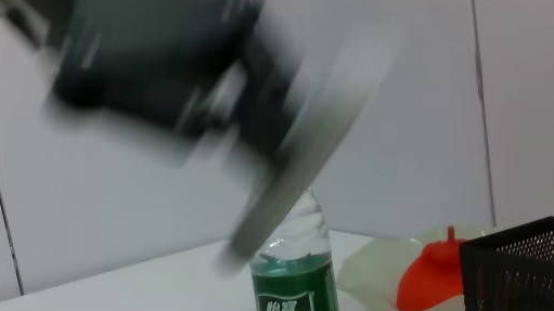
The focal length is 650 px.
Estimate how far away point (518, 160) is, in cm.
62.8
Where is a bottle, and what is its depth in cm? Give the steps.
Pixel: (292, 266)
Opposite edges: (255, 293), (334, 282)
Apparent span = √((334 − 255)² + (293 − 282)²) = 80 px
Physical span ≈ 5.6 cm
Depth = focal length × physical span / apparent span = 650 × 5.6 / 80 = 45.5 cm
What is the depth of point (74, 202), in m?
0.897
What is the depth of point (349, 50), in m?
0.824
